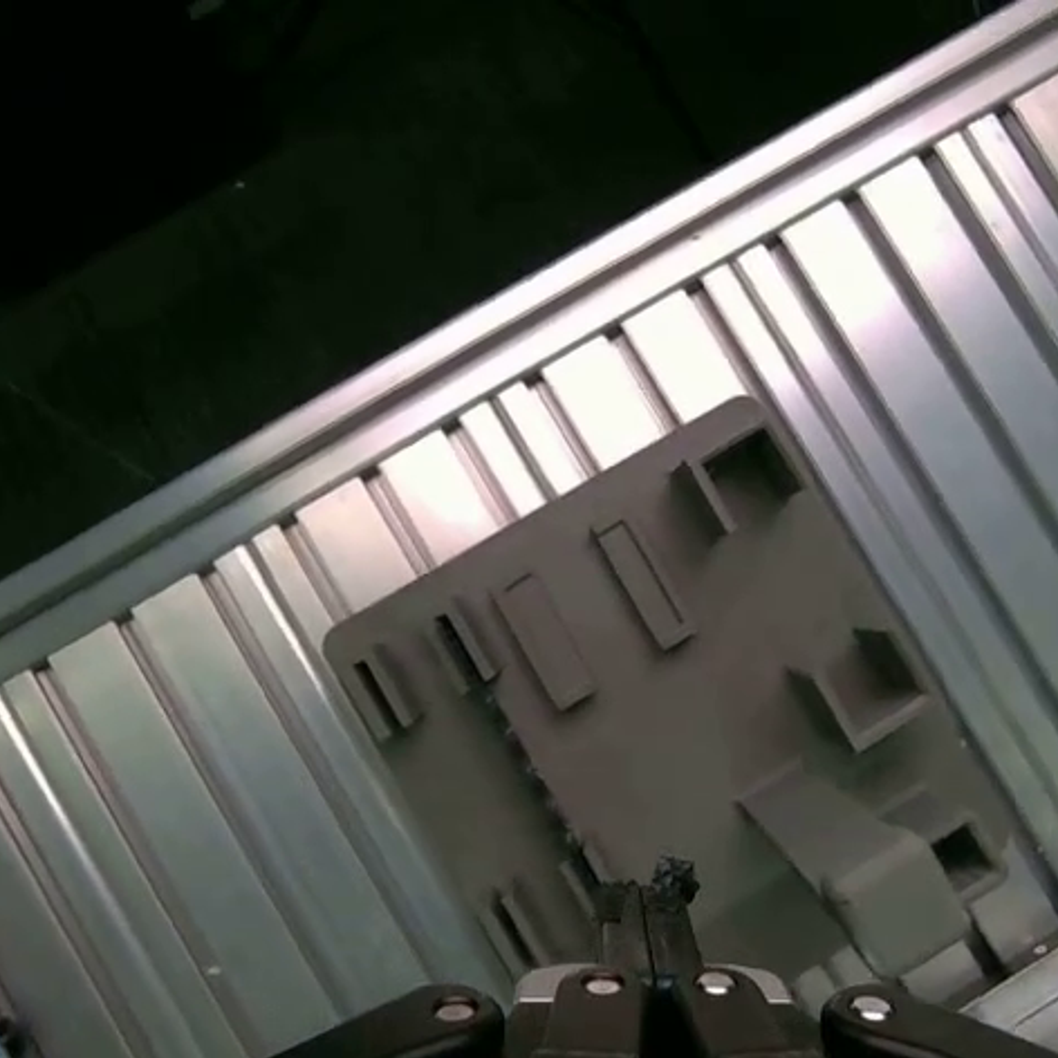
Could you tell me whether the grey moulded tray near (671, 666) would fit into a gap 300 millimeters wide? Write 1 for yes and 0 for no.
1

How far from the camera would you say the grey moulded tray near (671, 666) is?
approx. 363 millimeters

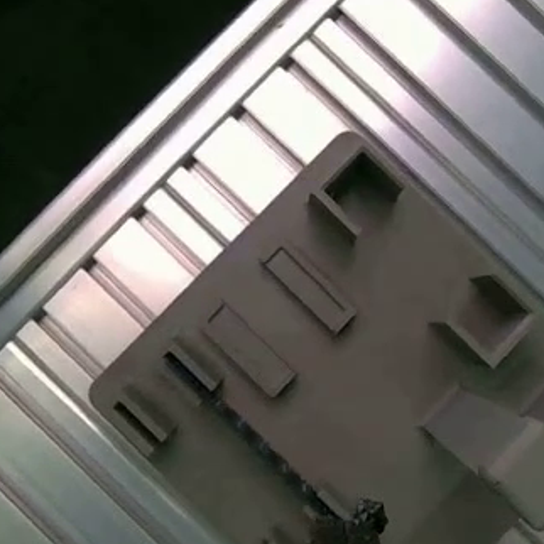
How far from the camera would you say the grey moulded tray near (357, 353) is?
approx. 365 millimeters

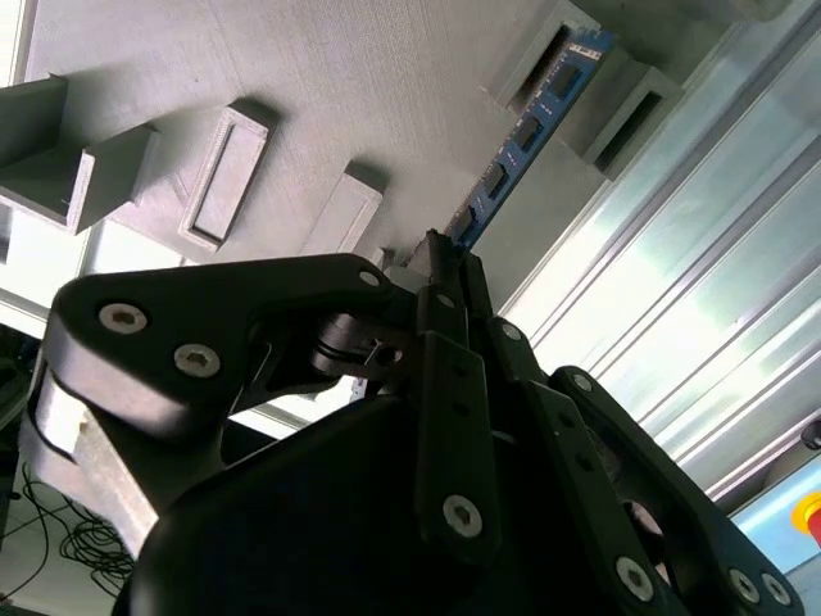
How far from the camera would you say the blue board near (585, 48) is?
approx. 143 millimeters

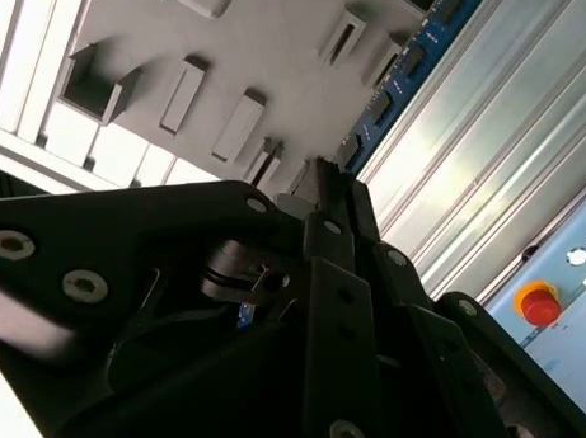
How far from the camera would you say the red button near (542, 309) is?
approx. 402 millimeters

